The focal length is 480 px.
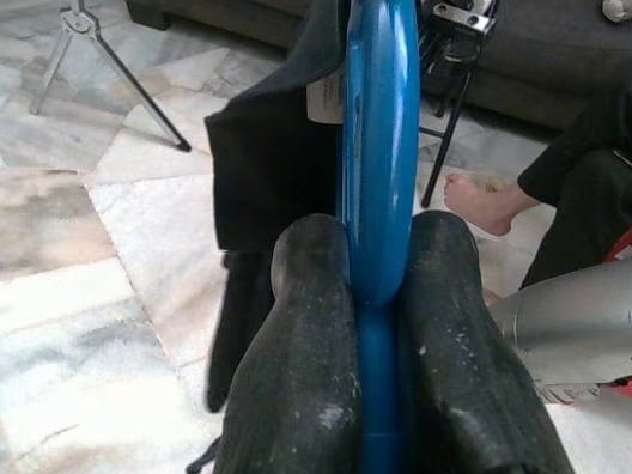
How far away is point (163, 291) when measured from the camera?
1024 mm

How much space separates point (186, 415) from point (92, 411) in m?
0.162

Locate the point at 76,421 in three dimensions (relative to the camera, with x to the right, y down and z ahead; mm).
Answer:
(-416, 321, 836)

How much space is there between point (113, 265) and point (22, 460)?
1.318 feet

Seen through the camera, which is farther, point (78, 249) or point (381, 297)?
point (78, 249)

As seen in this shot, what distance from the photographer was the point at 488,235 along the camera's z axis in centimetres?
127.6

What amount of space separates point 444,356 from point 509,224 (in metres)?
1.076

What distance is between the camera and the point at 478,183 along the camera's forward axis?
120.7 cm

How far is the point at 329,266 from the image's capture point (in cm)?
7.5

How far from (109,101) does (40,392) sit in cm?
89.5

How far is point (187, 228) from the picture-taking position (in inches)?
45.08

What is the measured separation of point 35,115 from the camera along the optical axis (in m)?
1.345

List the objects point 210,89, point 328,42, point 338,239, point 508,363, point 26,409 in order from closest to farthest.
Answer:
1. point 508,363
2. point 338,239
3. point 328,42
4. point 26,409
5. point 210,89

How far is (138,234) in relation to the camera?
111.6 cm

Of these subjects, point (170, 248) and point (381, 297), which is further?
point (170, 248)

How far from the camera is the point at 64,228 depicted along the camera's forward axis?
110.0cm

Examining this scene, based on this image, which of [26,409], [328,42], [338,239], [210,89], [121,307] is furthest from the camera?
[210,89]

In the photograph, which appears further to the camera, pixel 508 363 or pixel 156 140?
pixel 156 140

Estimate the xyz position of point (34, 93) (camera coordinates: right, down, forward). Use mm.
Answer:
(-825, -419, 1409)

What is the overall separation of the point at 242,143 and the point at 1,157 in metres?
1.303

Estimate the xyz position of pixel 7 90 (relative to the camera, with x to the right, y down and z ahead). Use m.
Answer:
(-0.895, -0.426, 1.398)

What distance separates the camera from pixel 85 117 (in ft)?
4.480

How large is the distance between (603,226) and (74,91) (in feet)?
4.698
